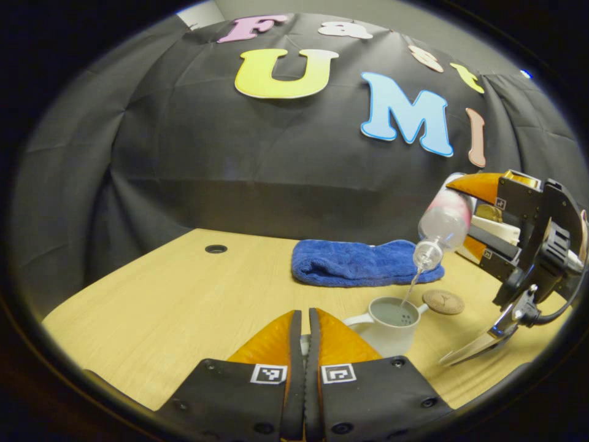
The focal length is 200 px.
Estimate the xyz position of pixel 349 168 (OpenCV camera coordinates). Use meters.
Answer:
(0.163, -0.180, 0.553)

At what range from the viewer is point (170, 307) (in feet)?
0.726

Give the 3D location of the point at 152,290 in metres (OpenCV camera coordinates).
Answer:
(-0.244, 0.130, 0.249)

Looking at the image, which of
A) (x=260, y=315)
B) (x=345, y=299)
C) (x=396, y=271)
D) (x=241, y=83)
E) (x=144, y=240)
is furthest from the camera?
(x=144, y=240)

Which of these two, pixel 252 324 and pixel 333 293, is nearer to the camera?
pixel 252 324

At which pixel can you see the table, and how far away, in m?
(168, 295), 0.248 m

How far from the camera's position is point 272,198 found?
578 millimetres

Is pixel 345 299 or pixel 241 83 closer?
pixel 345 299

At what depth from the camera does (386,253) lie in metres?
0.441

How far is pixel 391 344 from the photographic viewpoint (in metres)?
0.150

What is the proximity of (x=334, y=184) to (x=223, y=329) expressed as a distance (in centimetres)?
50.2

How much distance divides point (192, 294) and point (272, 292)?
0.448 feet

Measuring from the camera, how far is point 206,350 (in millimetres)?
159

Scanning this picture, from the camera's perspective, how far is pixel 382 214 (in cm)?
58.0

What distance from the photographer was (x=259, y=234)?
0.612 m

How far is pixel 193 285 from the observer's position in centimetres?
29.6

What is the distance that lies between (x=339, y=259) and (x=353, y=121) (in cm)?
47.5

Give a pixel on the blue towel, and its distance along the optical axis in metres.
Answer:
(358, 260), 0.395 metres

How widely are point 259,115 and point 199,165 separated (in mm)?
252
